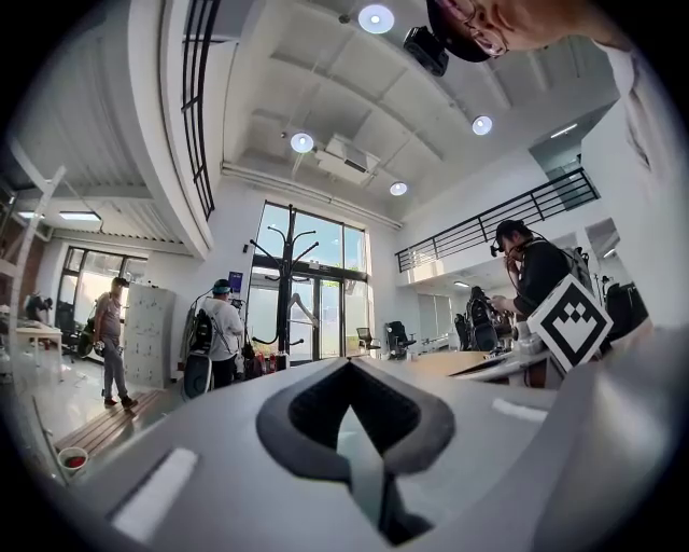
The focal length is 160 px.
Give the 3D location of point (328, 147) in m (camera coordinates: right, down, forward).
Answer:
(-0.436, -3.187, 3.439)

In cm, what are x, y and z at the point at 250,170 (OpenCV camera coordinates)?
(-246.2, -266.7, 339.9)

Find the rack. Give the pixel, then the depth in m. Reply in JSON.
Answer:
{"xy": [284, 289], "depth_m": 0.789}

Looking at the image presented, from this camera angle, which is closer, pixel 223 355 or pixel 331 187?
pixel 223 355

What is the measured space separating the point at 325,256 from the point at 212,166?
3701 millimetres

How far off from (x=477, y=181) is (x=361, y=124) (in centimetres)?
364.4

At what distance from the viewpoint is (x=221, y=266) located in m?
3.025

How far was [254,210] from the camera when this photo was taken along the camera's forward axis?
3.749 metres

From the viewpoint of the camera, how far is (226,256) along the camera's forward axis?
3.146 meters

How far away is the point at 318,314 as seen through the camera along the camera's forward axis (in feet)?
13.899

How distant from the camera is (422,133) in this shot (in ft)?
11.733

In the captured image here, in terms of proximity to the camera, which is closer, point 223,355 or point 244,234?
point 223,355

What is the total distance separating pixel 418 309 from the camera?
18.906 ft

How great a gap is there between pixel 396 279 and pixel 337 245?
93.91 inches

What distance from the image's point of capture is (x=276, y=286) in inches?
149.81

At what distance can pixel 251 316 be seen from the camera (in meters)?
3.303

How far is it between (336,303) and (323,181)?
3791 mm
